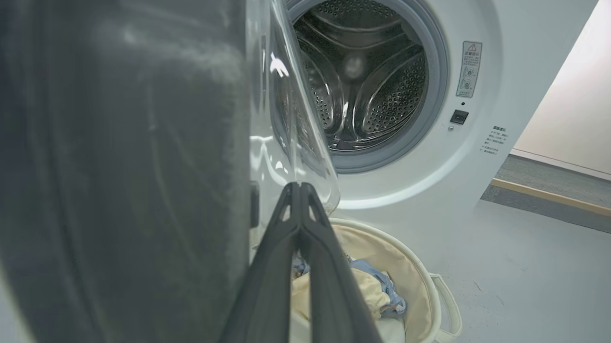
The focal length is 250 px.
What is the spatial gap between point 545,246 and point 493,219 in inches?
7.76

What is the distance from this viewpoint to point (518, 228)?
98.5 cm

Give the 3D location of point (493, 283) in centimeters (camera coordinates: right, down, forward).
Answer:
(57.5, 34.6, 73.4)

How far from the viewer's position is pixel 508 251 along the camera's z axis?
0.867 metres

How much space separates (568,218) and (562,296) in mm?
557

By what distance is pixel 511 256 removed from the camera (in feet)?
2.768

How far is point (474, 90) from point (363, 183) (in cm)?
25.9

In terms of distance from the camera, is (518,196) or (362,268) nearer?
(362,268)

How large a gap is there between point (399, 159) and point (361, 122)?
0.364 metres

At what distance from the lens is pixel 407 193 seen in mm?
496

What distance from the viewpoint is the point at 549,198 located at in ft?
3.423

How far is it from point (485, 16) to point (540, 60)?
3.99 inches

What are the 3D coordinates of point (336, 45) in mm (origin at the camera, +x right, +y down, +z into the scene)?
(92, -380, 722)

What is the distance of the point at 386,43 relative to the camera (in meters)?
0.682

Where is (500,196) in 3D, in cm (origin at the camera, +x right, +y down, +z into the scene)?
(90.0, 11.5, 110.2)

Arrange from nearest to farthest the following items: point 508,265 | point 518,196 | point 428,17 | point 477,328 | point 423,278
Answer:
point 428,17
point 423,278
point 477,328
point 508,265
point 518,196

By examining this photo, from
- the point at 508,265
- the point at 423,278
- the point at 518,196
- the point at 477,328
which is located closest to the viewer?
the point at 423,278

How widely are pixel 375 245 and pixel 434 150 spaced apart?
0.793ft

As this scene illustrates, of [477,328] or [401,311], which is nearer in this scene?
[401,311]

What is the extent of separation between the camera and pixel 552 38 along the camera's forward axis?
30.8 cm

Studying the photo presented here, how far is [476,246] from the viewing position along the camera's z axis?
863 mm

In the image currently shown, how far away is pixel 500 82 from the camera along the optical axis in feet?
1.155

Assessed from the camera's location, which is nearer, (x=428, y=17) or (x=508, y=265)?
(x=428, y=17)
